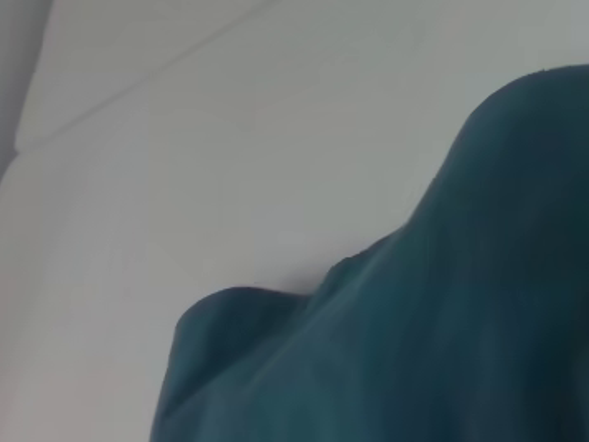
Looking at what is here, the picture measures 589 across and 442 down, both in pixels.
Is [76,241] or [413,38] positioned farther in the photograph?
[76,241]

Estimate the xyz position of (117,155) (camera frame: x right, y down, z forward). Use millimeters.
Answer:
(-117, -44, 677)

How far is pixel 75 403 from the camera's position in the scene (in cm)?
59.8

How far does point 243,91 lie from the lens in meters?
0.55

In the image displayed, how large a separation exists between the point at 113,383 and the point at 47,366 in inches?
4.15

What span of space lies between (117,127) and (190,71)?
0.322 feet

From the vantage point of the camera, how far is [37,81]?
2.965ft

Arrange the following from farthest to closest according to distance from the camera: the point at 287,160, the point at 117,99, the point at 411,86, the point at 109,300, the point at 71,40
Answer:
the point at 71,40 > the point at 117,99 > the point at 109,300 > the point at 287,160 > the point at 411,86

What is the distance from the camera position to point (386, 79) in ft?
1.42

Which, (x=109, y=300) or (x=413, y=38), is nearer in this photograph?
(x=413, y=38)

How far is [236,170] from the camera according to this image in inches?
20.62

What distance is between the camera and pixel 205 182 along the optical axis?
1.811ft

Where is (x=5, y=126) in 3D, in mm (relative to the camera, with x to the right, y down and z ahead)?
(-265, -89, 947)

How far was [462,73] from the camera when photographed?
0.39 metres

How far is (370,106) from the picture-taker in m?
0.44

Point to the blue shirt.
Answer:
(523, 352)

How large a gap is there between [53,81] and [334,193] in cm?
48.7

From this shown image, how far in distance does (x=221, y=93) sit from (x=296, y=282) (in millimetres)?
171
